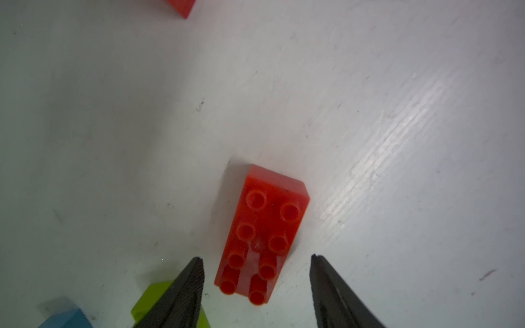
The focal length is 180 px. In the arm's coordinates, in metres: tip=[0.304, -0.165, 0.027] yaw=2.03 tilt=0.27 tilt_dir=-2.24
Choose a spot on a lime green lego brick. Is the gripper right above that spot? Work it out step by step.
Lime green lego brick: pixel (155, 289)
Spot straight below the gripper: (259, 265)
Error right in the picture ≈ -0.071 m
Error up in the picture ≈ -0.035 m
Picture right, in the arm's axes = (cos(yaw), sin(yaw)) = (cos(2.03), sin(2.03)) = (-0.443, 0.896)
Picture up, in the arm's axes = (-sin(yaw), cos(yaw)) = (-0.896, -0.443)
Move = error right * picture right + error up * picture up = -0.071 * (-0.443, 0.896) + (-0.035) * (-0.896, -0.443) = (0.063, -0.048) m
Goal = tip + move = (0.304, -0.165) + (0.063, -0.048) = (0.367, -0.213) m
Length of the move = sqrt(0.063^2 + (-0.048)^2) = 0.079 m
Lined up (within 0.02 m)? 0.079 >= 0.02, so no
